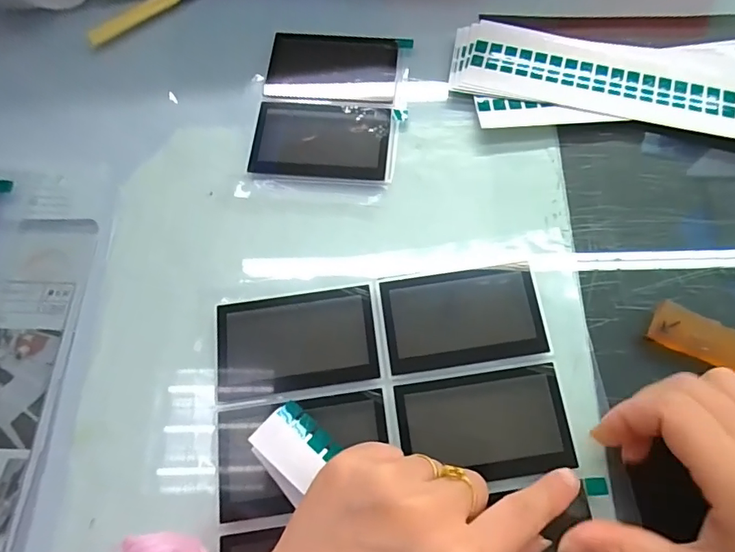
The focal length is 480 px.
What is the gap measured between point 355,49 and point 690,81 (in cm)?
22.2

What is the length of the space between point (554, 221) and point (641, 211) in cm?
5.1

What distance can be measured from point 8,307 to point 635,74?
0.408 metres

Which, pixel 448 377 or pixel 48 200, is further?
pixel 48 200

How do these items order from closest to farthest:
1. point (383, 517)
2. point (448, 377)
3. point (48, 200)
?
point (383, 517), point (448, 377), point (48, 200)

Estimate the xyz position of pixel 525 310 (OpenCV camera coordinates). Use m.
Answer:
(0.088, 0.019, 0.259)

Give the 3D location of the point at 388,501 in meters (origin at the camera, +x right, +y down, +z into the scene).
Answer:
(0.008, 0.086, 0.185)

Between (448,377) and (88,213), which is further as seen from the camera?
(88,213)

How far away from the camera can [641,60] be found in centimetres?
30.6

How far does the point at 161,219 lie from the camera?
0.303 m

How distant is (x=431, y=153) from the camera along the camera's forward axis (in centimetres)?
30.3

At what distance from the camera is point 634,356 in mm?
248

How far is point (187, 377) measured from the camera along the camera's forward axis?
26.6cm

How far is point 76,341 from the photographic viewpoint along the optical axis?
0.920 ft

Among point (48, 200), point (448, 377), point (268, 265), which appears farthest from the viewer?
point (48, 200)

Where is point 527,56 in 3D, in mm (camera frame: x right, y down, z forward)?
(108, -148, 316)

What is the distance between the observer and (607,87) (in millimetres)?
302

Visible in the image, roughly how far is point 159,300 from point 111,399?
0.058 metres

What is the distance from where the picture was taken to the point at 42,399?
0.880ft

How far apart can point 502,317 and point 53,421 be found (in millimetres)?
244

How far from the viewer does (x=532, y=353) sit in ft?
0.824

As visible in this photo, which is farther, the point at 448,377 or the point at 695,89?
the point at 695,89

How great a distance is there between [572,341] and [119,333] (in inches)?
9.88
